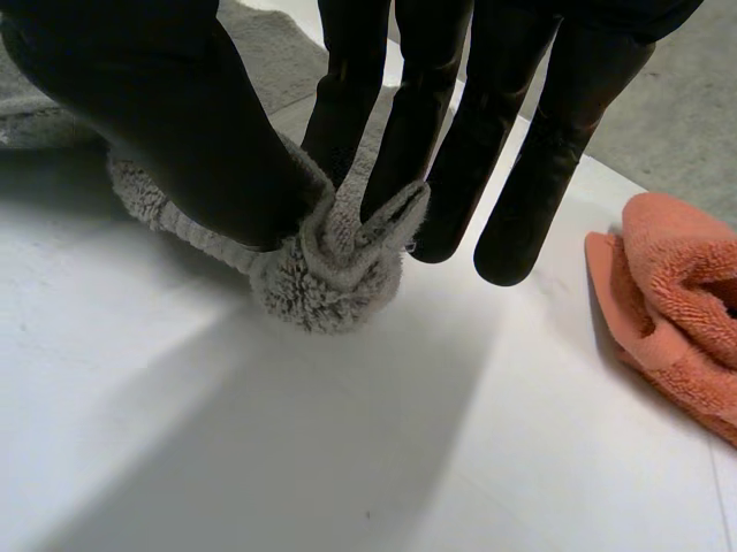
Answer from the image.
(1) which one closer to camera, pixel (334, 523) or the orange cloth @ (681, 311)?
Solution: pixel (334, 523)
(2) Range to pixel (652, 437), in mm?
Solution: roughly 198 mm
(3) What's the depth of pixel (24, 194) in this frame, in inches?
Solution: roughly 6 in
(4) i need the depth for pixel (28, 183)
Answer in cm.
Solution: roughly 17 cm
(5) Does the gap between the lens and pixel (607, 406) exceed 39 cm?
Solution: no
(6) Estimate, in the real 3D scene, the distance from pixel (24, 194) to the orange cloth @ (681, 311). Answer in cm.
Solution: roughly 27 cm
